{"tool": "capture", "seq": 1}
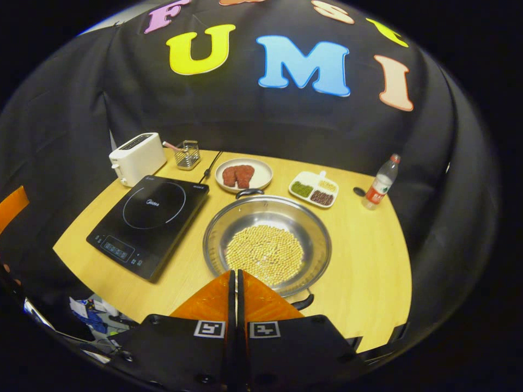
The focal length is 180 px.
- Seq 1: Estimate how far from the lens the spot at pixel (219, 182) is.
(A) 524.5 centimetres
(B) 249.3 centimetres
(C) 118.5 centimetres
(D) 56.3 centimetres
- (D) 56.3 centimetres
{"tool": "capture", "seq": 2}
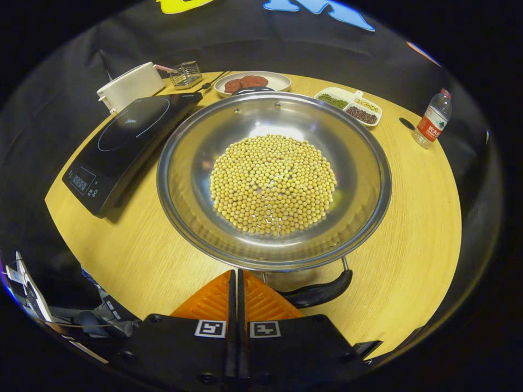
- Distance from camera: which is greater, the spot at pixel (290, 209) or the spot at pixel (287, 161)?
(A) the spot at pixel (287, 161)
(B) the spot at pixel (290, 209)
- (A) the spot at pixel (287, 161)
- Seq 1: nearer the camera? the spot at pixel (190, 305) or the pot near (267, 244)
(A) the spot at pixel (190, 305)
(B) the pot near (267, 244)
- (A) the spot at pixel (190, 305)
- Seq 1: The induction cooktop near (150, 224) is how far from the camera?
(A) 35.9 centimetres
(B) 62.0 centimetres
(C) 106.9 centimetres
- (A) 35.9 centimetres
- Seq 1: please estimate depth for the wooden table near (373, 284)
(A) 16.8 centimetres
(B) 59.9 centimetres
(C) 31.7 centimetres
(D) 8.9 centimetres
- (C) 31.7 centimetres
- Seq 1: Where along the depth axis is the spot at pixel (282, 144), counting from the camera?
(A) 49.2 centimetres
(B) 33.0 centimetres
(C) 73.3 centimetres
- (C) 73.3 centimetres
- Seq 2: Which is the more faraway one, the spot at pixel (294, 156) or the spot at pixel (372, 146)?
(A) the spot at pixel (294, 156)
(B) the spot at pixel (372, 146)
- (A) the spot at pixel (294, 156)
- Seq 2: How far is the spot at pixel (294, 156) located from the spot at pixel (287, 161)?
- 1.5 centimetres
